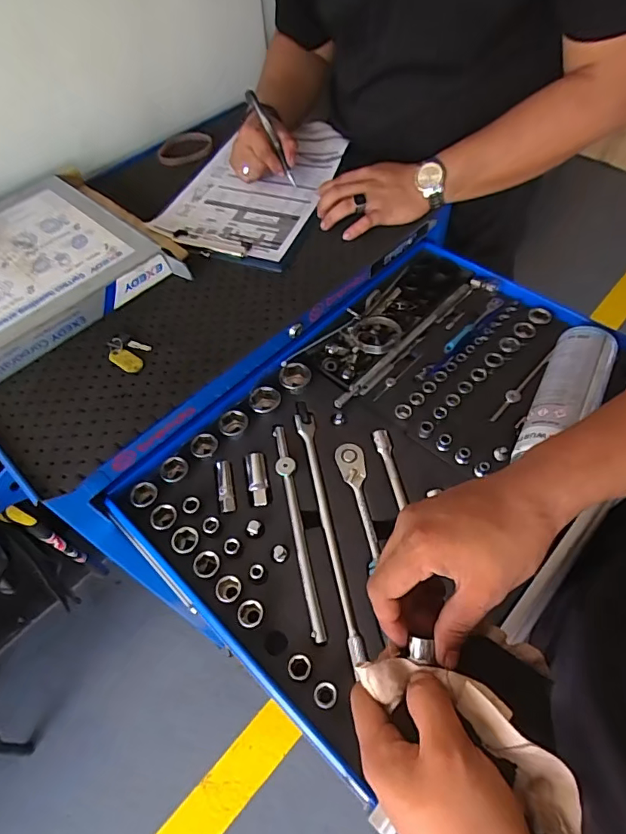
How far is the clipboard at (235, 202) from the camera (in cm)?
74.0
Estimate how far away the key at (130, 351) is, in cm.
56.2
